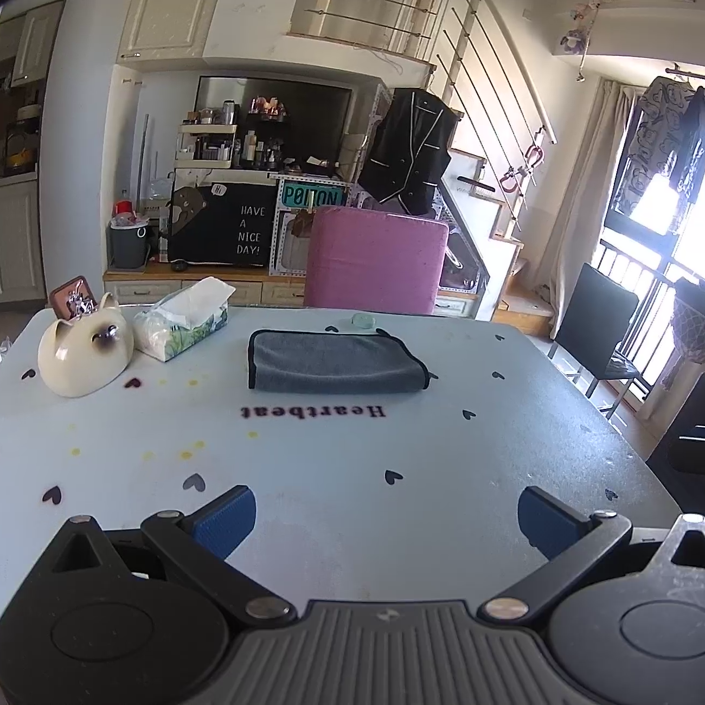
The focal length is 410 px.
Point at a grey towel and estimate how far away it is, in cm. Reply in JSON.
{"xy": [286, 360], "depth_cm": 66.5}
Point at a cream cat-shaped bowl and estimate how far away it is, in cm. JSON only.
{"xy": [84, 353], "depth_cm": 46.4}
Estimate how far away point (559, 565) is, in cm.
7.4
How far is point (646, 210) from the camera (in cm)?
222.1
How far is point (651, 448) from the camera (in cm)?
211.4
